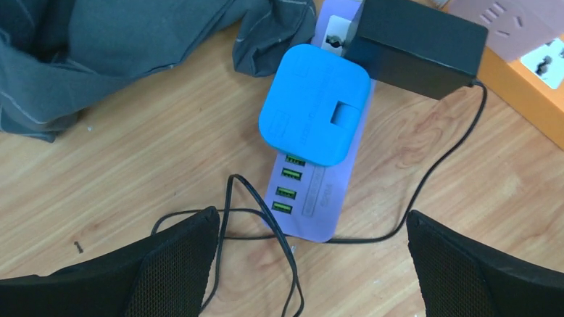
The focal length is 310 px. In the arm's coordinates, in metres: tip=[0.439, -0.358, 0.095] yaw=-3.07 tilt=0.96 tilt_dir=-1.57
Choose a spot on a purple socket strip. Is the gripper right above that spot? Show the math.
Purple socket strip: at (308, 224)
Where the gripper would land: (304, 209)
Offset right in the picture ≈ 0.002 m
Offset up in the picture ≈ -0.009 m
Picture right, in the arm's axes = (cos(yaw), sin(yaw)) = (cos(-3.07), sin(-3.07)) = (-0.997, -0.072)
Picture up, in the arm's axes = (-sin(yaw), cos(yaw)) = (0.072, -0.997)
Move = offset right × picture right + offset up × picture up = 0.002 × (-0.997, -0.072) + (-0.009) × (0.072, -0.997) = (-0.003, 0.009) m
Target = tip + move = (0.439, -0.358) + (-0.003, 0.009) = (0.436, -0.349) m
Distance to move = √((-0.003)² + 0.009²) = 0.009 m
Lined up (within 0.02 m)? 0.009 < 0.02, so yes
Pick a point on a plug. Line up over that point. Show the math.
Plug: at (404, 38)
Where the gripper would land: (304, 209)
Offset right in the picture ≈ 0.047 m
Offset up in the picture ≈ 0.091 m
Picture right, in the arm's axes = (cos(yaw), sin(yaw)) = (cos(-3.07), sin(-3.07)) = (-0.997, -0.072)
Picture up, in the arm's axes = (-sin(yaw), cos(yaw)) = (0.072, -0.997)
Move = offset right × picture right + offset up × picture up = 0.047 × (-0.997, -0.072) + 0.091 × (0.072, -0.997) = (-0.040, -0.094) m
Target = tip + move = (0.439, -0.358) + (-0.040, -0.094) = (0.399, -0.452) m
Distance to move = √((-0.040)² + (-0.094)²) = 0.102 m
Already lined up (within 0.02 m)? 0.102 ≥ 0.02, so no
